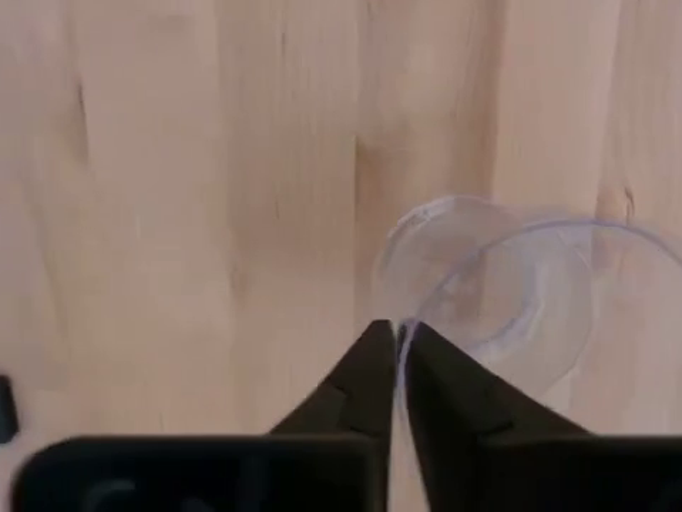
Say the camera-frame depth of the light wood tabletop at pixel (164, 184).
165 mm

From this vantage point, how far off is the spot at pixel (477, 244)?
171 mm

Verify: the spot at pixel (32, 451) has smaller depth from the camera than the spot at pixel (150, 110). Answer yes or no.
no

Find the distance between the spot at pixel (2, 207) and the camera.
165 mm

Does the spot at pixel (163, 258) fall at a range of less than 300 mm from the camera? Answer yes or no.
yes

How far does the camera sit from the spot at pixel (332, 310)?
177 mm

